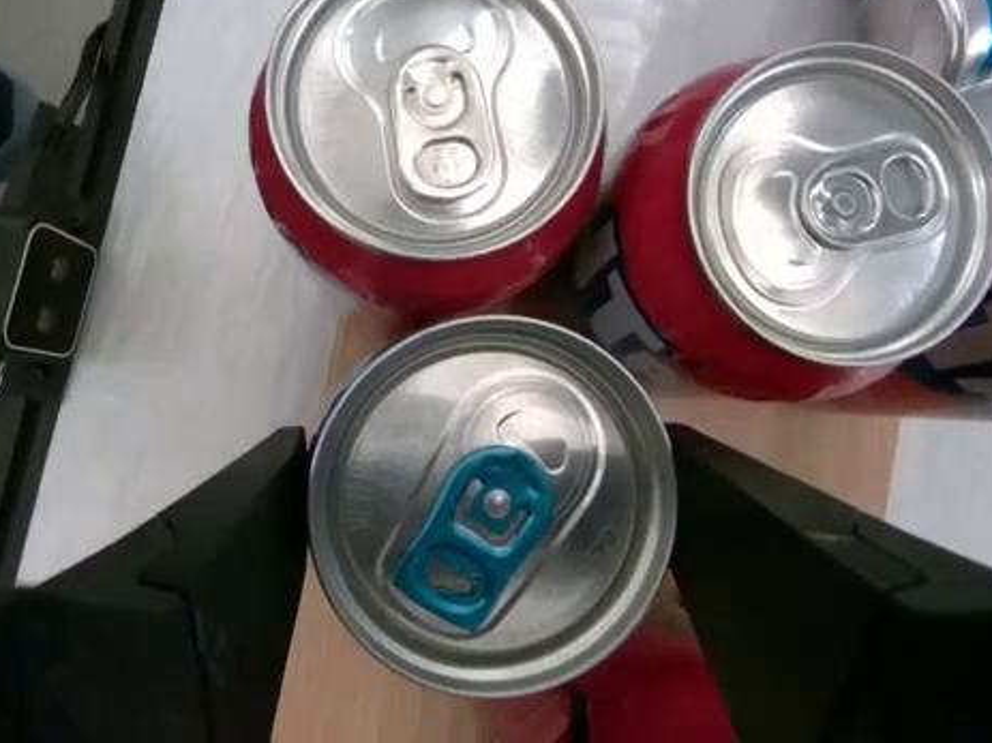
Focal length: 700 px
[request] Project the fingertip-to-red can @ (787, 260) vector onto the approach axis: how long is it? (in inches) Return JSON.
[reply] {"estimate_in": 0.7}
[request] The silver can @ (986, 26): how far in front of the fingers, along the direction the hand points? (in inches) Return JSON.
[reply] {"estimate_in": 7.0}
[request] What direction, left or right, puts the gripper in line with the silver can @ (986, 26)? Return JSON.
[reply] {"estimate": "right"}
